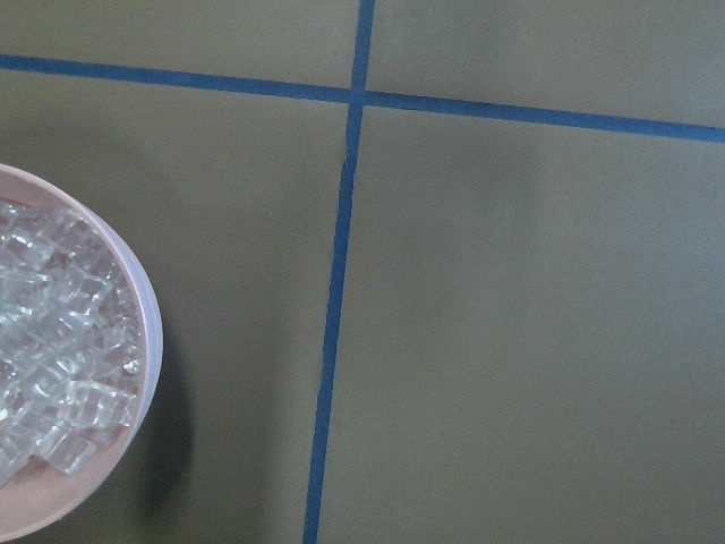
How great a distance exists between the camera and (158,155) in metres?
0.364

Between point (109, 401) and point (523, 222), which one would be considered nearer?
point (109, 401)

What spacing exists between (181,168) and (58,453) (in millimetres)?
196

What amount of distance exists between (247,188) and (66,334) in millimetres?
145

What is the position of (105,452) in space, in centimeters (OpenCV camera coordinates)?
(-15.5, 10.9, 31.4)

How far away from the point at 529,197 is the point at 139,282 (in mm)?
257

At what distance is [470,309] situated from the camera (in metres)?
0.366

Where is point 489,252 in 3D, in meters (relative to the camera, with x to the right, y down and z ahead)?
(0.088, -0.013, 0.366)

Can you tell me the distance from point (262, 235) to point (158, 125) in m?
0.105

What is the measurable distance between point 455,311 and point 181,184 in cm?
21.0

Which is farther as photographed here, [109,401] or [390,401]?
[390,401]

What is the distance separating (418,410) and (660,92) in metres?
0.279

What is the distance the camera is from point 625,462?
0.368 meters

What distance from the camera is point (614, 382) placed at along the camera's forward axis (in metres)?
0.367

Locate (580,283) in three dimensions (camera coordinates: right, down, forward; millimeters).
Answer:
(151, 9, 366)

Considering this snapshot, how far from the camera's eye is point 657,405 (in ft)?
1.207

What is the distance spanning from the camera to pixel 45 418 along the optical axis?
30.7 centimetres

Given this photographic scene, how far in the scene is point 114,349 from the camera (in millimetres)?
312

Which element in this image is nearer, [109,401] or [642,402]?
[109,401]

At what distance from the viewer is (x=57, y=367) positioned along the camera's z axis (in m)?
0.307

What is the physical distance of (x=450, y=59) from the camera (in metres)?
0.363
